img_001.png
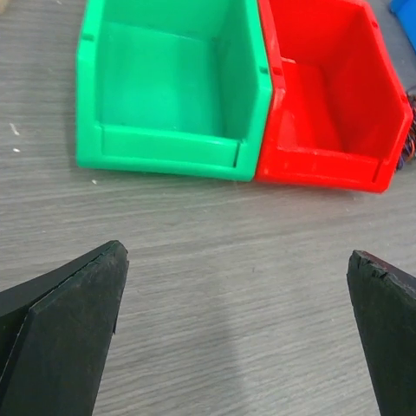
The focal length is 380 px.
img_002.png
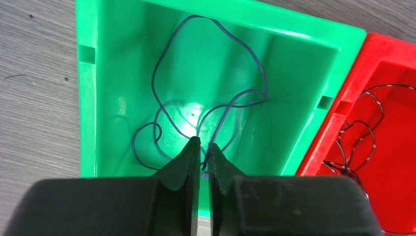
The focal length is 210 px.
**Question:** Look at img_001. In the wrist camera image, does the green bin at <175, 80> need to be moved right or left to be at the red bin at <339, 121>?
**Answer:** right

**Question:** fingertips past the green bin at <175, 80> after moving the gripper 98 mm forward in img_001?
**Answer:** nope

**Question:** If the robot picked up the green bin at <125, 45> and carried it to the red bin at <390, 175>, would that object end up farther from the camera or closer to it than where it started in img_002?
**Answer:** farther

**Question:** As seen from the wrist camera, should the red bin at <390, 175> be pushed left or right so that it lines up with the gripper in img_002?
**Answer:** left

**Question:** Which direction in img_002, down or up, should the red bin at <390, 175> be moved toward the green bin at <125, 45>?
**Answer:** up

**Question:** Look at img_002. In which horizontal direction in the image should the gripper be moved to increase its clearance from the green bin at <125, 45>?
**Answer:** right

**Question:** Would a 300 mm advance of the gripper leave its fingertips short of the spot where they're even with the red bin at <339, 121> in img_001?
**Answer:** nope

